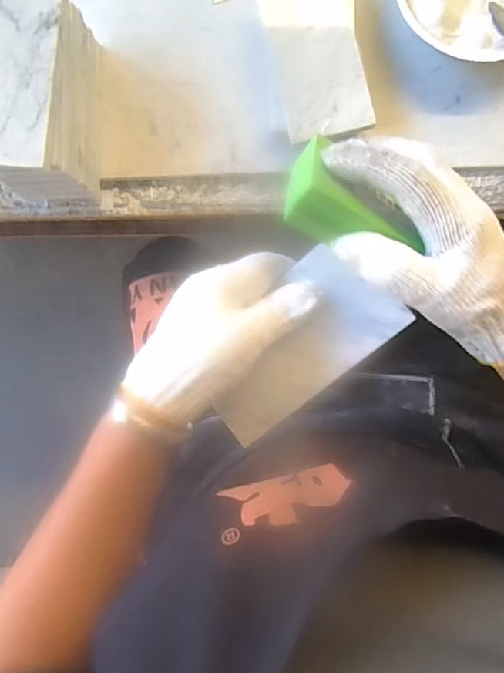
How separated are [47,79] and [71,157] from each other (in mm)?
60

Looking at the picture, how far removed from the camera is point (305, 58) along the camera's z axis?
1.216 ft

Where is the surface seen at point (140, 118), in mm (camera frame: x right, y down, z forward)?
(-107, -212, 422)

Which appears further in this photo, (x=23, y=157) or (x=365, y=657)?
(x=23, y=157)

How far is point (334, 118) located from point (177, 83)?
0.163m

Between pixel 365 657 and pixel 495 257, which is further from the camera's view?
pixel 495 257

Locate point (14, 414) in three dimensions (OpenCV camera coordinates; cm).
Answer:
(-69.6, 22.3, 139.1)

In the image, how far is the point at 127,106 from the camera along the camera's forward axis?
423 millimetres

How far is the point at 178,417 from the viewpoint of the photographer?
0.276 m

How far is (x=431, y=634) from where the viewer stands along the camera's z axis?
197mm

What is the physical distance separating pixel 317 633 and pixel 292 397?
13.8 centimetres

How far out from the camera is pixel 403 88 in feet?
1.284

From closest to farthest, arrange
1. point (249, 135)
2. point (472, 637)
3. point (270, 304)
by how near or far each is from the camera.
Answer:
point (472, 637) < point (270, 304) < point (249, 135)

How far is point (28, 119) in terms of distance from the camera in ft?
1.153

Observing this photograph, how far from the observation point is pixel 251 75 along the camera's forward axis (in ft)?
1.355

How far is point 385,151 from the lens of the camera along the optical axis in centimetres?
23.1

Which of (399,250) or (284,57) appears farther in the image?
(284,57)

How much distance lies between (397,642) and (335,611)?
28 mm

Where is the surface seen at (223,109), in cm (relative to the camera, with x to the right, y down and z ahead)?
(-2.7, -22.0, 41.8)

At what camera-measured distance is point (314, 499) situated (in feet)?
0.880

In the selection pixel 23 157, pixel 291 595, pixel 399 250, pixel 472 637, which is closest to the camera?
pixel 472 637

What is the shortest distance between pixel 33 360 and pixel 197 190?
1148 millimetres

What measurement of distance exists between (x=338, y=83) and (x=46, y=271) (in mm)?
1130
